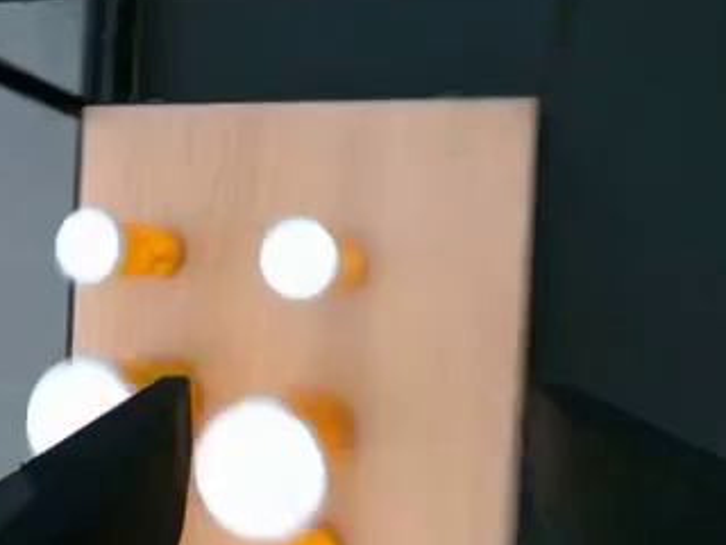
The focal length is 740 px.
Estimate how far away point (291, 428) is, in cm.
23.2
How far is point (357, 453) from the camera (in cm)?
29.0
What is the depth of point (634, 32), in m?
0.300
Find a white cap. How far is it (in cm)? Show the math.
Location: (259, 450)
Endpoints: (229, 408), (292, 533)
Span in the image = √((292 − 229)² + (533 − 408)²) = 140 px
Actual span ≈ 4.4 cm
Distance = focal length × actual span / span in the image = 740 × 4.4 / 140 = 23.3 cm
